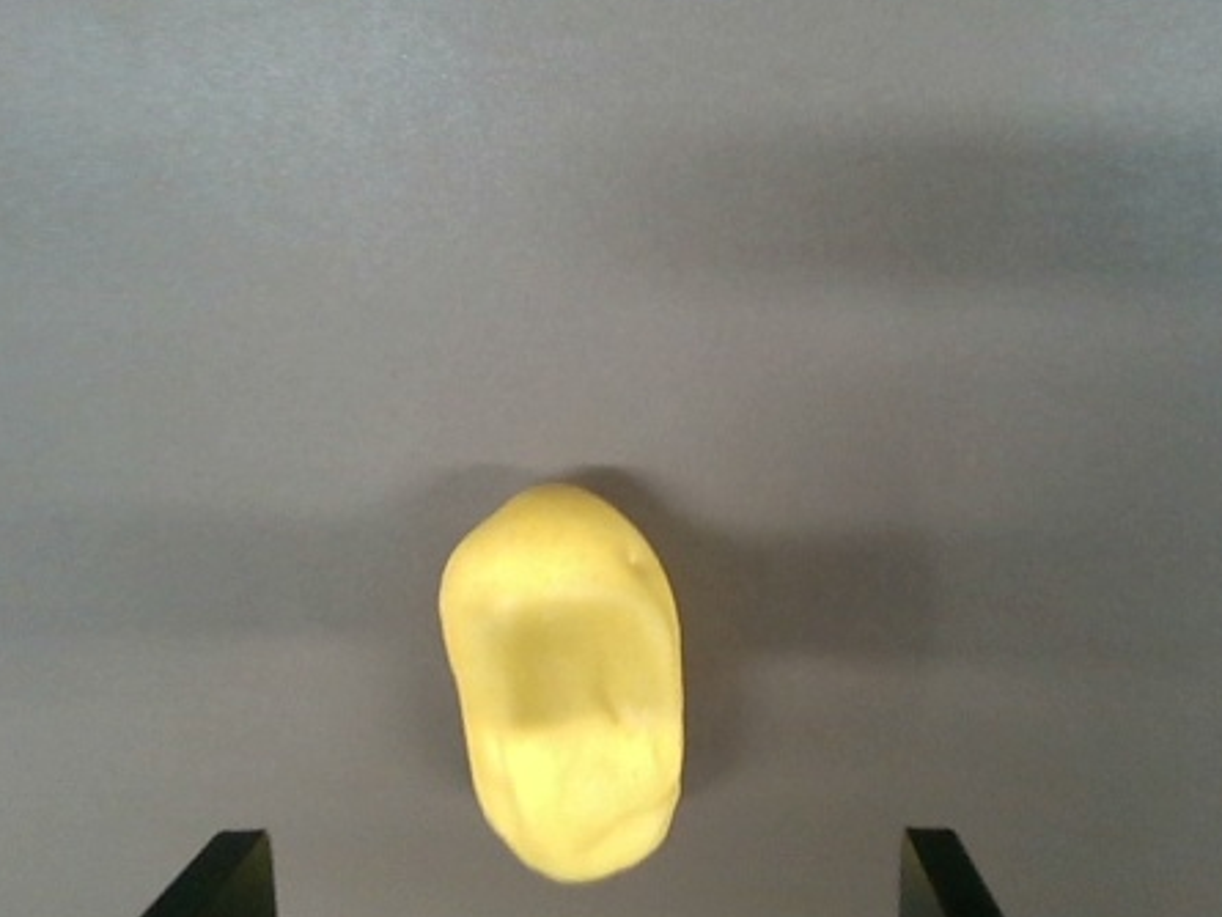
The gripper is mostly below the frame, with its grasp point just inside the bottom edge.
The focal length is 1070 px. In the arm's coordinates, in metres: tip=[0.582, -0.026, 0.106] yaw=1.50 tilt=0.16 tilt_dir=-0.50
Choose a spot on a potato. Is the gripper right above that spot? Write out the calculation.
Potato: pixel (564, 682)
Where the gripper would land: (626, 722)
Offset right in the image ~ -0.013 m
Offset up in the image ~ 0.009 m
Image right, in the arm's axes = (cos(yaw), sin(yaw)) = (cos(1.50), sin(1.50)) = (0.071, 0.997)
Image up, in the arm's axes = (-sin(yaw), cos(yaw)) = (-0.997, 0.071)
Move = offset right * image right + offset up * image up = -0.013 * (0.071, 0.997) + 0.009 * (-0.997, 0.071) = (-0.010, -0.012) m
Goal = tip + move = (0.582, -0.026) + (-0.010, -0.012) = (0.572, -0.038) m
Distance to move = sqrt((-0.010)**2 + (-0.012)**2) = 0.016 m
Lined up (within 0.02 m)? 0.016 < 0.02, so yes
